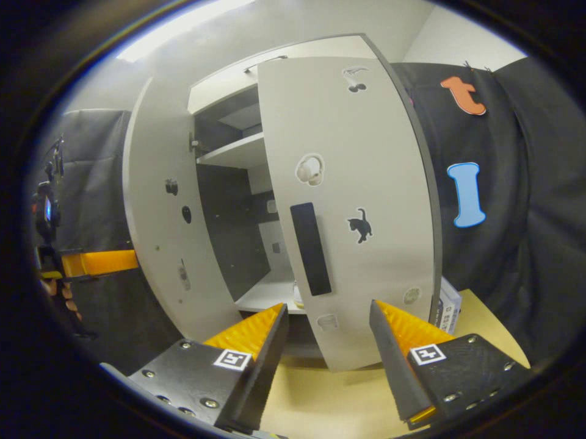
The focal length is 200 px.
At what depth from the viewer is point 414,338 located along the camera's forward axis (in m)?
0.07

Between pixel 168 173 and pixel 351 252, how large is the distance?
0.41m

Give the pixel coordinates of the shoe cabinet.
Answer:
[274, 55]

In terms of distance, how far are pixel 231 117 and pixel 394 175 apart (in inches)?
22.00

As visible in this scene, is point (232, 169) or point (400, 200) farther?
point (232, 169)

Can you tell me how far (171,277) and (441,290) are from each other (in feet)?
2.32

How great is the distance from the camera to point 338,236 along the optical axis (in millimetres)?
285

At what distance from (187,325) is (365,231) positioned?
16.13 inches

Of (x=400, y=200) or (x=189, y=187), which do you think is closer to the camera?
(x=400, y=200)

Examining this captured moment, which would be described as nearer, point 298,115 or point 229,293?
point 298,115

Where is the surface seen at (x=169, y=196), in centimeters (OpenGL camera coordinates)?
(-26.7, 5.7, -35.7)

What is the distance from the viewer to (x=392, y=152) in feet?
0.86

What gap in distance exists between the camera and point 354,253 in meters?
0.29

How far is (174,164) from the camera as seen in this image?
1.228 feet

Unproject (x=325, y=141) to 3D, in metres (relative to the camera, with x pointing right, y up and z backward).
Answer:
(0.044, 0.130, -0.266)

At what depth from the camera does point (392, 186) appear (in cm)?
27.0

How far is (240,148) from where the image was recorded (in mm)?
457

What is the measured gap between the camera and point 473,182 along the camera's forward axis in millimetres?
539

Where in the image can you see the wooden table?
(323, 402)
